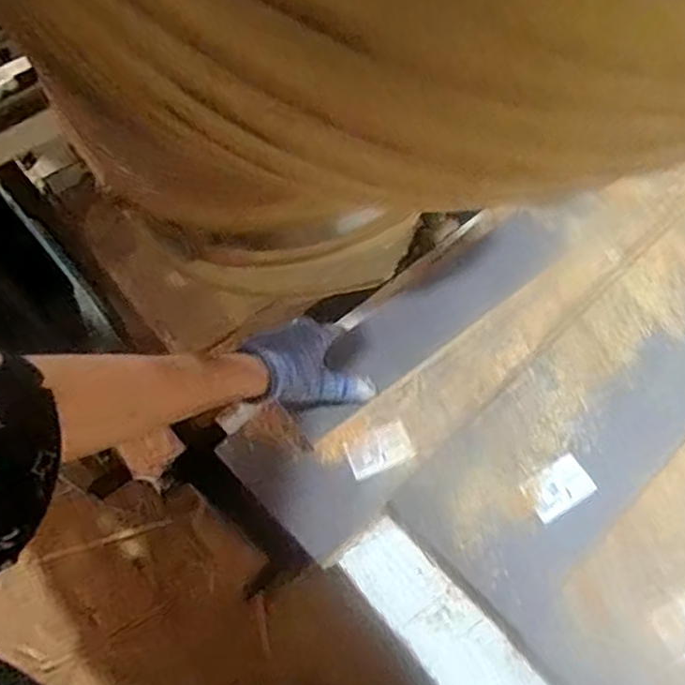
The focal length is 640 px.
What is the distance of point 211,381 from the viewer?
1.715ft

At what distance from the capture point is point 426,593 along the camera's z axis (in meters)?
0.558

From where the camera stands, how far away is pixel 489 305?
0.660m

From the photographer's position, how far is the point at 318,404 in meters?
0.621

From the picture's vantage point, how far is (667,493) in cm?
54.7

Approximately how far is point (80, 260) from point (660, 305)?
777 mm

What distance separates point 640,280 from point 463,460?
282mm

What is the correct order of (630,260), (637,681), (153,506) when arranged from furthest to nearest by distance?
(153,506) > (630,260) > (637,681)

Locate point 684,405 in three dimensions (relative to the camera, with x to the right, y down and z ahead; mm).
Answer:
(331, 61, 584)

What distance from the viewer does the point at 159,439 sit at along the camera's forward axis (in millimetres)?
807

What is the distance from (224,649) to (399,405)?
3.125 ft

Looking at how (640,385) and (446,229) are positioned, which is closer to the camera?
(640,385)

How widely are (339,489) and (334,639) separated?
796 mm

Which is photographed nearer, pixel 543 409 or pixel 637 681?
pixel 637 681

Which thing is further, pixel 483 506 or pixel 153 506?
pixel 153 506

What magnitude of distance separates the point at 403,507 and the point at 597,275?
32.3 centimetres

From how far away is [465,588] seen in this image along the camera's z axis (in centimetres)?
54.3

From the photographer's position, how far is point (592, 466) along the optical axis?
0.570 meters

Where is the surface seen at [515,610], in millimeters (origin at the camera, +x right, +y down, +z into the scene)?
(148, 226, 527)

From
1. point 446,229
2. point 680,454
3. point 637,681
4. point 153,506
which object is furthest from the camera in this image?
point 153,506

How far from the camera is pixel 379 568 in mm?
577

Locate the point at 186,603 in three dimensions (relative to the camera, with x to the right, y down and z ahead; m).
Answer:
(-0.324, 0.562, 1.430)

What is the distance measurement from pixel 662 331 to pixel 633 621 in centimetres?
28.4
